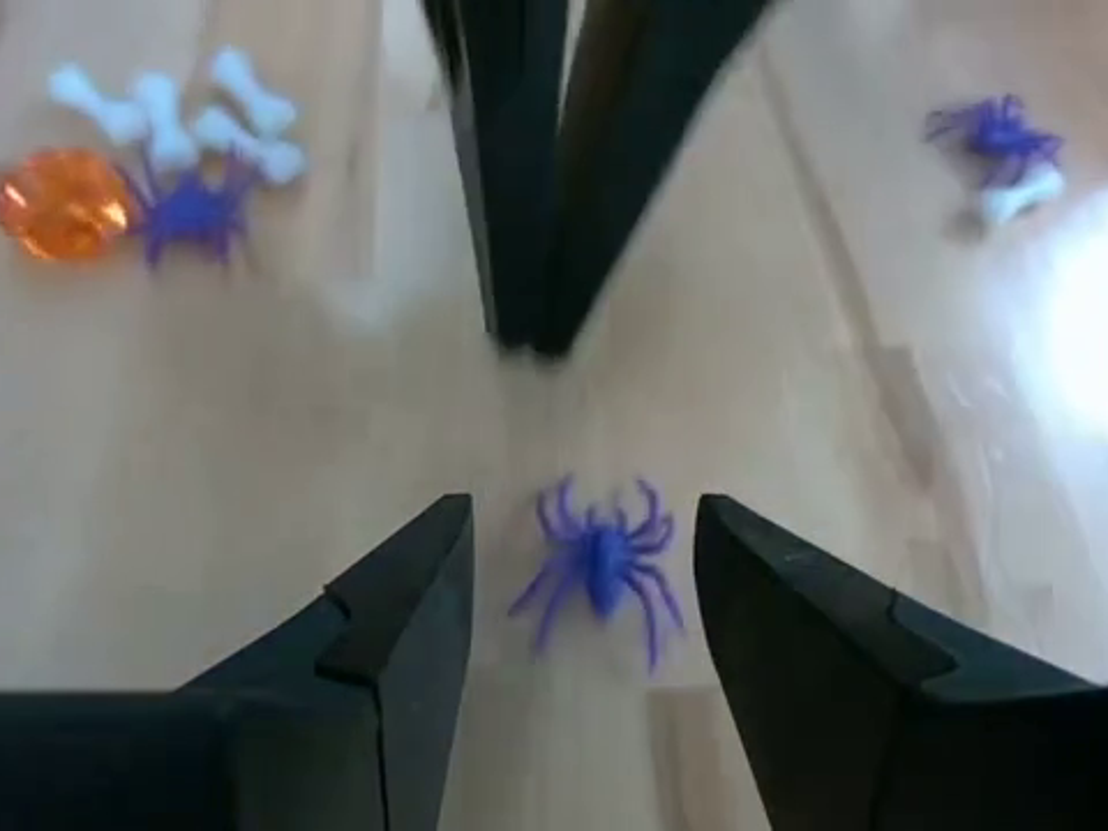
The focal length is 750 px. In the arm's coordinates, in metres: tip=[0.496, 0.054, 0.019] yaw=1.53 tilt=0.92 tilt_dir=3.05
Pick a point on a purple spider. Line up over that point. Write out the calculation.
Purple spider: at (596, 557)
Where the gripper would land: (584, 580)
Gap right in the picture ≈ 0.002 m
Gap up in the picture ≈ 0.004 m
Picture right, in the arm's axes = (cos(yaw), sin(yaw)) = (cos(1.53), sin(1.53)) = (0.041, 0.999)
Picture up, in the arm's axes = (-sin(yaw), cos(yaw)) = (-0.999, 0.041)
Move = gap right * picture right + gap up * picture up = 0.002 * (0.041, 0.999) + 0.004 * (-0.999, 0.041) = (-0.004, 0.002) m
Goal = tip + move = (0.496, 0.054) + (-0.004, 0.002) = (0.492, 0.056) m
Distance to move = sqrt((-0.004)^2 + 0.002^2) = 0.004 m
Already lined up (within 0.02 m)? 0.004 < 0.02, so yes
